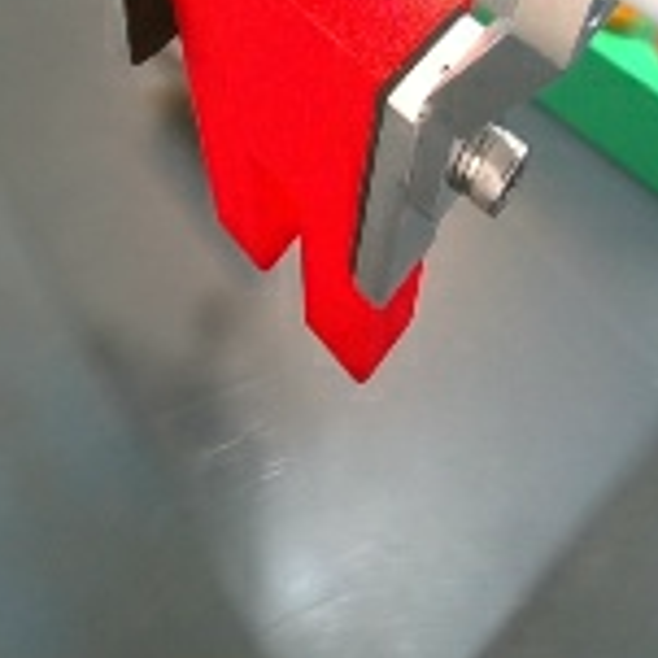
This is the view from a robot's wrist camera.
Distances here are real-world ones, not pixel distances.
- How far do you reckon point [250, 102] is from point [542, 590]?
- 0.25 m
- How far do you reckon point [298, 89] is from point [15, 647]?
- 0.18 m
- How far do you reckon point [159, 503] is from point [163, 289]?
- 0.11 m
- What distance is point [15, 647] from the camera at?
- 0.23 m
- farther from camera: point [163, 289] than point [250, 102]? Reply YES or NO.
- YES
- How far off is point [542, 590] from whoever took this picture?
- 0.33 m
